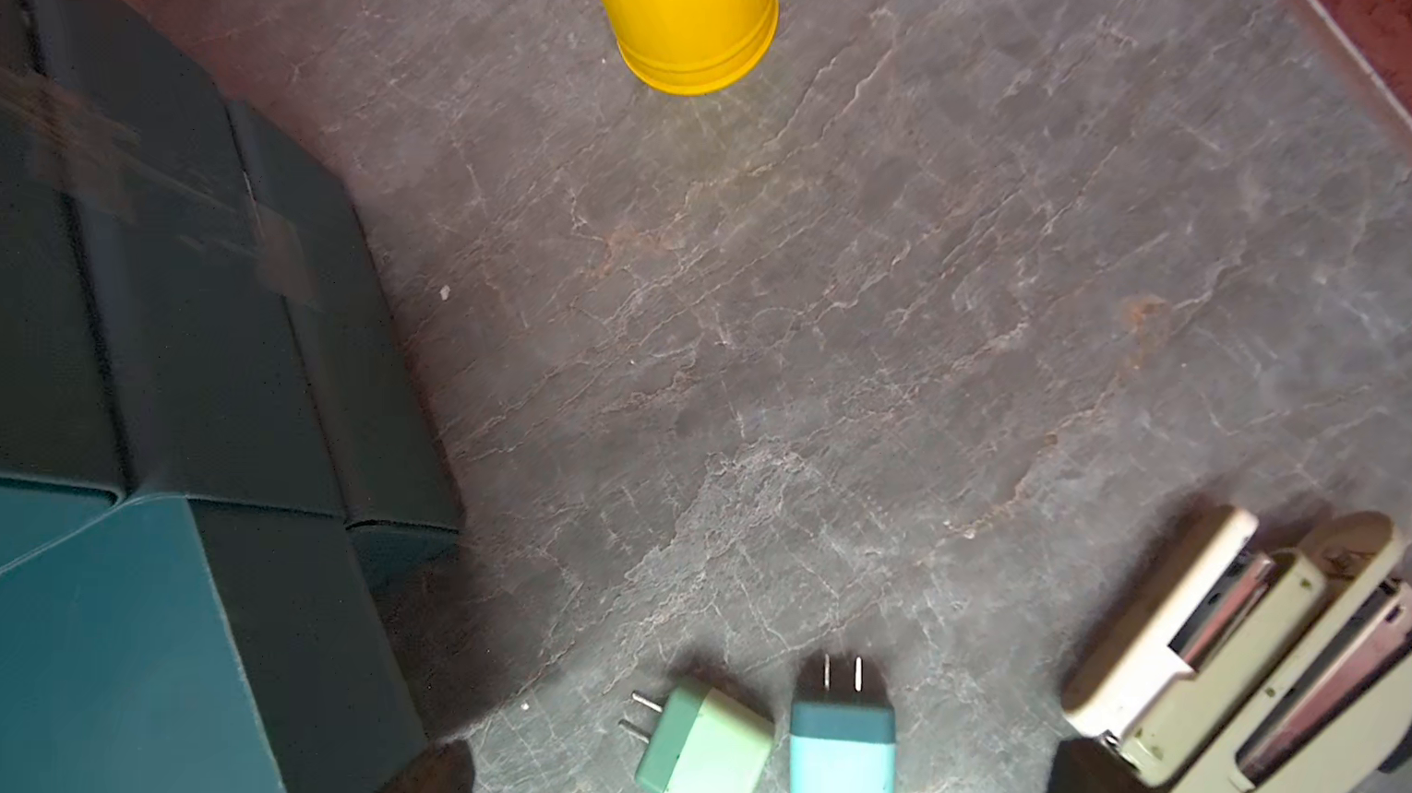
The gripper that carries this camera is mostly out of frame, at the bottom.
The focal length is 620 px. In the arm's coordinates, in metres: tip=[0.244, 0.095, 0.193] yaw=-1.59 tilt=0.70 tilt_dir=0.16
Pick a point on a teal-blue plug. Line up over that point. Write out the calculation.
Teal-blue plug: at (844, 727)
Where the gripper would land: (813, 651)
Offset right in the image ≈ 0.013 m
Offset up in the image ≈ -0.024 m
Image right, in the arm's axes = (cos(yaw), sin(yaw)) = (cos(-1.59), sin(-1.59)) = (-0.019, -1.000)
Image up, in the arm's axes = (-sin(yaw), cos(yaw)) = (1.000, -0.019)
Move = offset right × image right + offset up × image up = 0.013 × (-0.019, -1.000) + (-0.024) × (1.000, -0.019) = (-0.024, -0.013) m
Target = tip + move = (0.244, 0.095) + (-0.024, -0.013) = (0.220, 0.082) m
Length of the move = √((-0.024)² + (-0.013)²) = 0.027 m
Lined up to begin with (within 0.02 m)? 0.027 ≥ 0.02, so no
